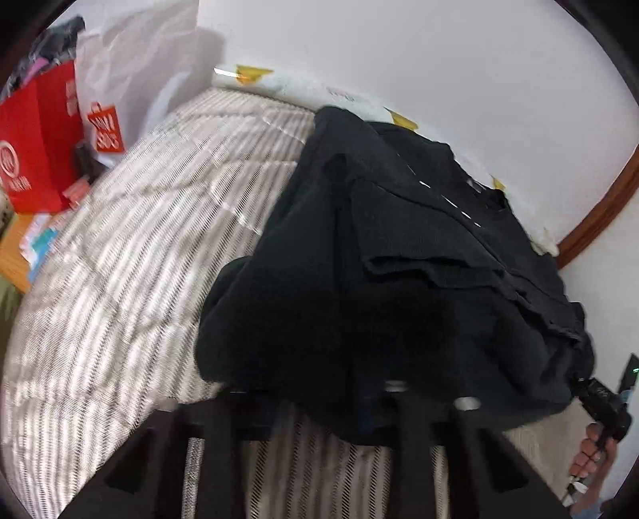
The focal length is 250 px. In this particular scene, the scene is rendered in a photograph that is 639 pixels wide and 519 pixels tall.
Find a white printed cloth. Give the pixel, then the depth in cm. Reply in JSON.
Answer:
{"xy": [300, 84], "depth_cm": 27.0}

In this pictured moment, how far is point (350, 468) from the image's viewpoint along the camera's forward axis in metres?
0.097

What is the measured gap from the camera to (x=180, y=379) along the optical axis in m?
0.095

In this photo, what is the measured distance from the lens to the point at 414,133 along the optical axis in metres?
0.288

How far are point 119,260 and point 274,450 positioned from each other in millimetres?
132

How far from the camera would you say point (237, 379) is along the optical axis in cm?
8.4

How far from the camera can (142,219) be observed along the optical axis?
12.8 cm

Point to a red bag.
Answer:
(36, 152)

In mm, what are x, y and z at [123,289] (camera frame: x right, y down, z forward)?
(-105, 7, 104)

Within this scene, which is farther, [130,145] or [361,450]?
[130,145]

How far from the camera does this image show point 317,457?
0.096 meters

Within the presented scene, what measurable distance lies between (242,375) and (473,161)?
0.503 m

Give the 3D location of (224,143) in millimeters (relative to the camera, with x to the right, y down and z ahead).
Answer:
(-85, -124, 194)

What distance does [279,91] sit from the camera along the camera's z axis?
27.0cm

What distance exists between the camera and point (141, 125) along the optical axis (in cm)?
24.2

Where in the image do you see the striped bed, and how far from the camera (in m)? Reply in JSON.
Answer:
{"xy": [140, 260], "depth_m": 0.116}

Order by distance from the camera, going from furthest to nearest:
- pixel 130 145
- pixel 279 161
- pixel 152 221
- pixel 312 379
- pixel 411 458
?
pixel 130 145 > pixel 279 161 > pixel 152 221 > pixel 312 379 > pixel 411 458

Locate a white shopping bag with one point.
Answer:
[132,80]

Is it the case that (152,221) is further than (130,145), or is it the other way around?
(130,145)

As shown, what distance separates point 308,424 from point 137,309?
0.104m

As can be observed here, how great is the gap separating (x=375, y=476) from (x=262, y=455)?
0.200 feet
